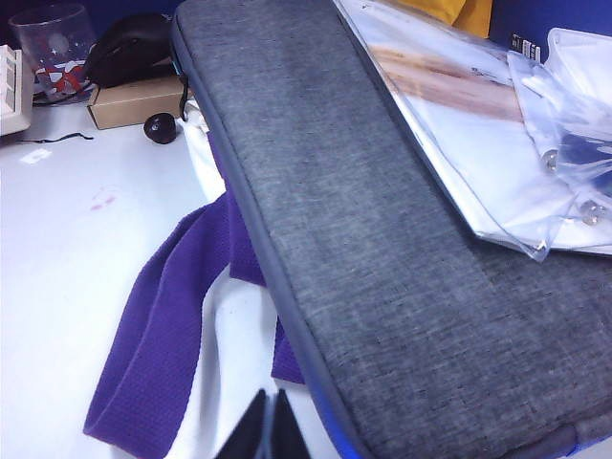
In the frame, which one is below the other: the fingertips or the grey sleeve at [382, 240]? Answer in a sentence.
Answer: In the frame, the fingertips are below the grey sleeve at [382, 240].
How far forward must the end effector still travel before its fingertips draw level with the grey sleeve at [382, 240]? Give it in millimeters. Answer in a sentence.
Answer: Looking down the gripper's axis, the fingertips are behind the grey sleeve at [382, 240] by 92 millimeters.
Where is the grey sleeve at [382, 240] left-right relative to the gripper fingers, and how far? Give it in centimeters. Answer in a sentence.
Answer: The lateral offset of the grey sleeve at [382, 240] from the gripper fingertips is 3.7 centimeters right.
